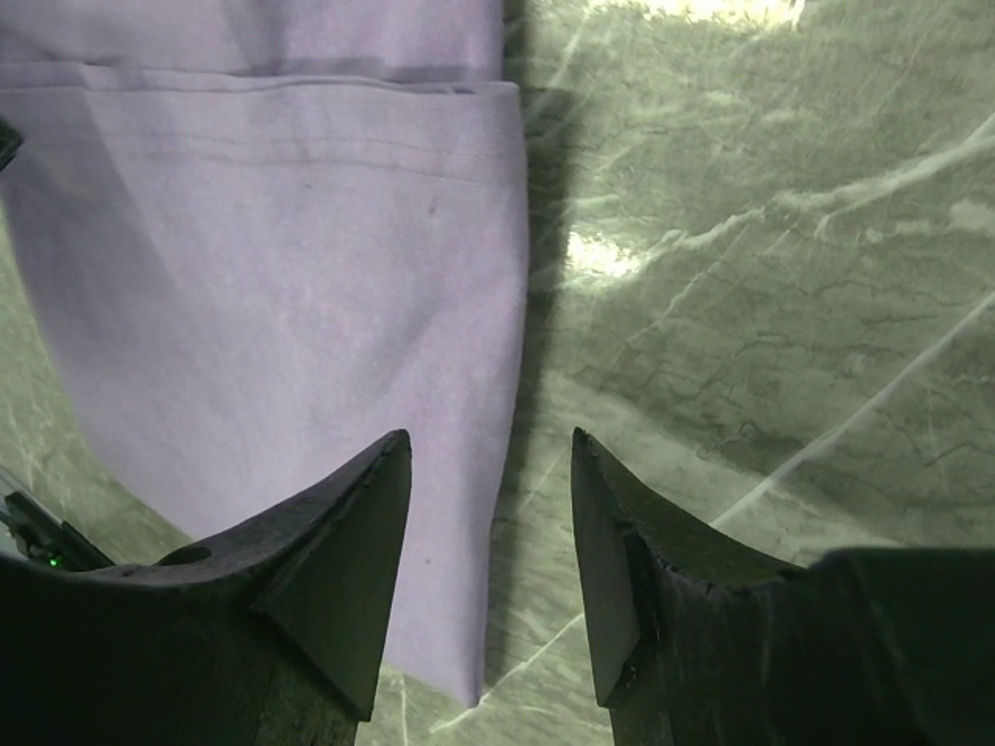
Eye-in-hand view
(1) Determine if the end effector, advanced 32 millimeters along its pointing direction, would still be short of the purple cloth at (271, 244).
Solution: yes
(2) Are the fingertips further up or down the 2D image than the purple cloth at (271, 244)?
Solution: down
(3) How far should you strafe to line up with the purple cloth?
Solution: left 69 millimeters
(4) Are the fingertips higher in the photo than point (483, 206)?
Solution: no
